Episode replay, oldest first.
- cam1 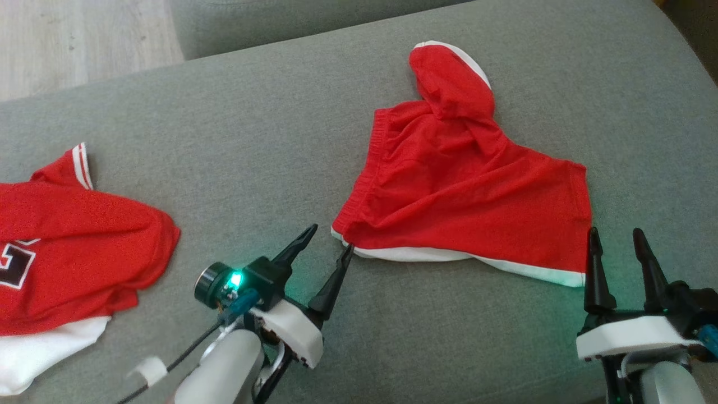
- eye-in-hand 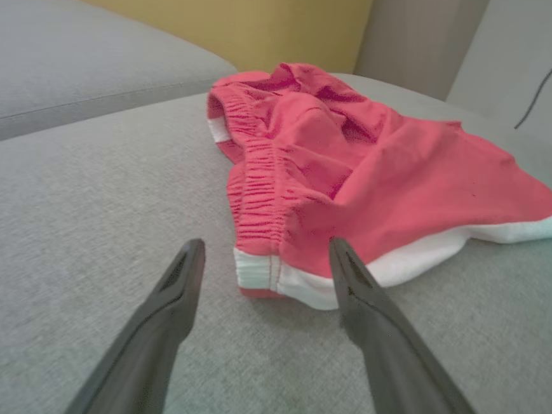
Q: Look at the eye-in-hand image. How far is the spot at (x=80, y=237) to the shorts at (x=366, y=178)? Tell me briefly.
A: 15.7 cm
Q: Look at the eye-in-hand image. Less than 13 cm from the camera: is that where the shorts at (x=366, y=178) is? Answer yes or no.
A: No.
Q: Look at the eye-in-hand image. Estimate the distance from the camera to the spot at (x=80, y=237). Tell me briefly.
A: Around 16.3 cm.
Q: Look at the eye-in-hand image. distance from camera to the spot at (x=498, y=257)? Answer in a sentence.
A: It's 21.3 cm away.
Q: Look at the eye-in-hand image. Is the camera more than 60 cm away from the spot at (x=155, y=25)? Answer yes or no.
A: Yes.
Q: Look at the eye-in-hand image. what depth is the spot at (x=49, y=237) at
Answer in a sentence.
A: It's 16.1 cm away.
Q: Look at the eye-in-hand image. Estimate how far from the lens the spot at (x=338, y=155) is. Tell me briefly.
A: Depth: 19.4 cm.
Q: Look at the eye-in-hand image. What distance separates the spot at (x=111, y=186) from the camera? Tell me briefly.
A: About 20.2 cm from the camera.
